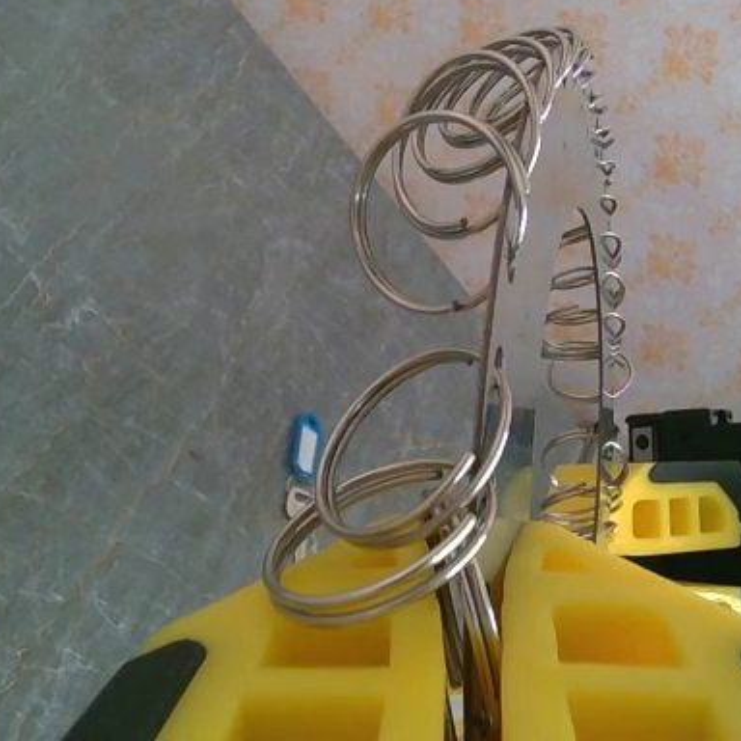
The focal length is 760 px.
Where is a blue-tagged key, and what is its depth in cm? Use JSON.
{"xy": [305, 431], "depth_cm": 48.6}
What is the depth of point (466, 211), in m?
0.76
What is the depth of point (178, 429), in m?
0.42
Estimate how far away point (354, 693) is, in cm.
5.9
